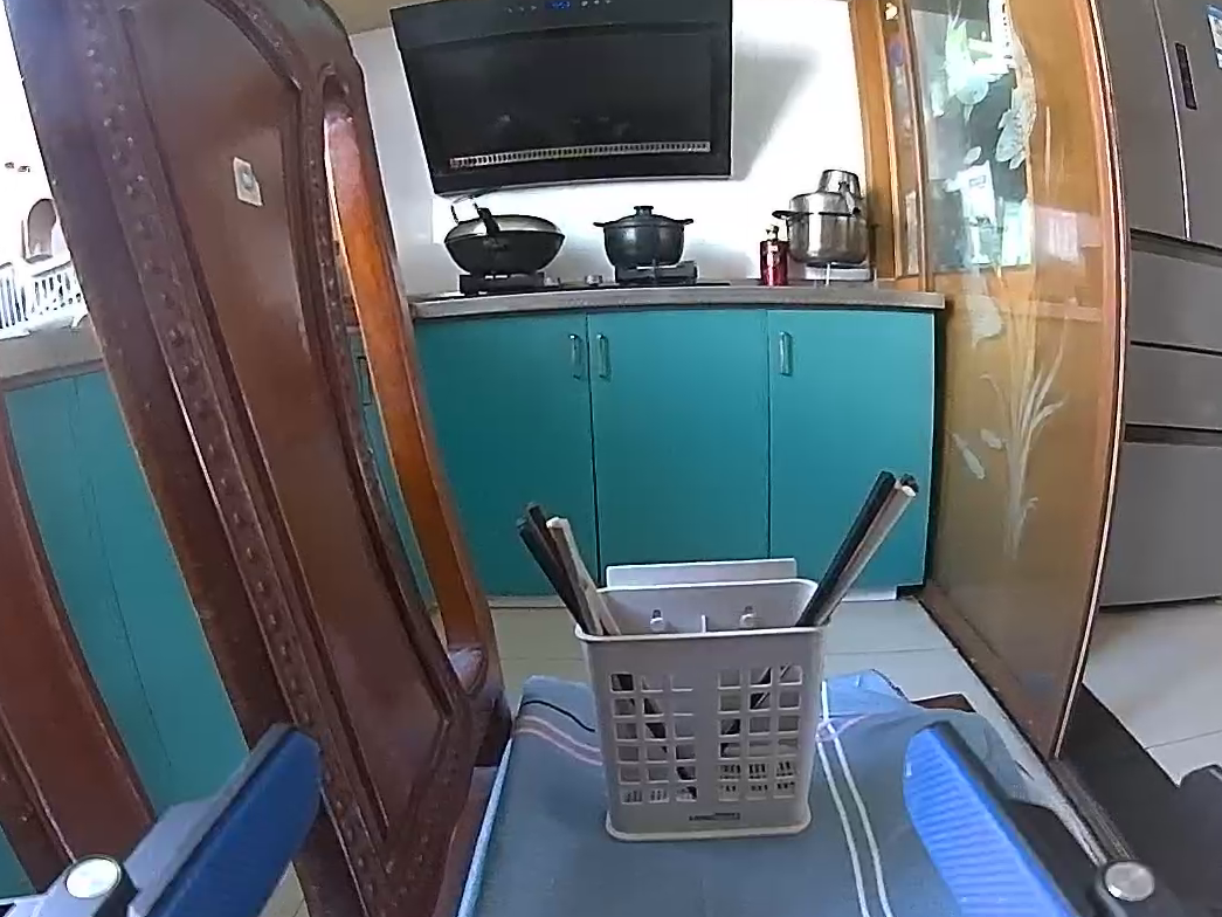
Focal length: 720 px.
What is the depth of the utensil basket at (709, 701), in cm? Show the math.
Physical size: about 12.9 cm
Edges: (596, 705), (820, 694)
Size in the image = sqrt((820 - 596)^2 + (705 - 694)^2) = 224 px
Distance from the camera = focal length * physical size / size in the image = 720 * 12.9 / 224 = 41.5 cm
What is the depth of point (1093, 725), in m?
1.141
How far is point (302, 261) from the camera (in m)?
0.330
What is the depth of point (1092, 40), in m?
0.710
